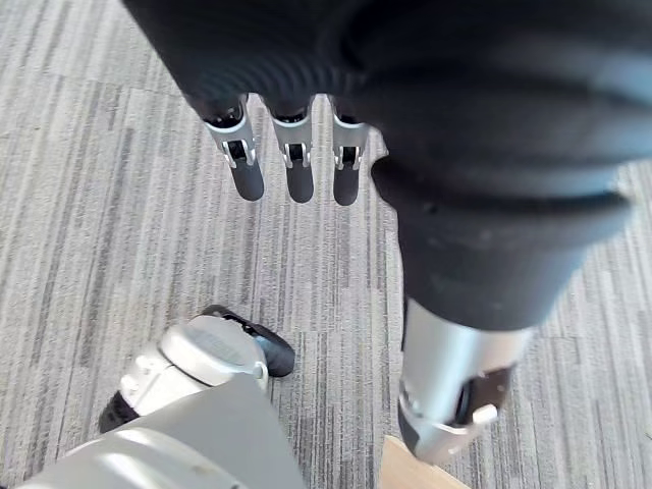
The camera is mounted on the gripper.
> What is the depth value of pixel <530, 118>?
a) 0.039 m
b) 0.020 m
a
> how far away is pixel <345, 241> from the camera in this shot
a) 0.228 m
b) 0.636 m
c) 0.321 m
d) 0.452 m
b
> Say which is nearer to the lens: pixel <121, 261> or pixel <460, 312>.
a) pixel <460, 312>
b) pixel <121, 261>
a
> Estimate the true distance between pixel <345, 241> and pixel <121, 261>.
a) 0.400 m
b) 0.201 m
c) 0.101 m
a
> What is the true 3D distance from pixel <39, 316> to pixel <460, 312>?
a) 1.244 m
b) 0.652 m
b
> Please report the distance between the lens and pixel <39, 316>.
a) 0.245 m
b) 0.483 m
c) 0.125 m
d) 0.063 m
b
> Check whether the distance from the camera to pixel <433, 142> exceeds 0.02 m.
a) Yes
b) No
a
> Using depth, how far is pixel <530, 118> from pixel <433, 142>?
0.012 m
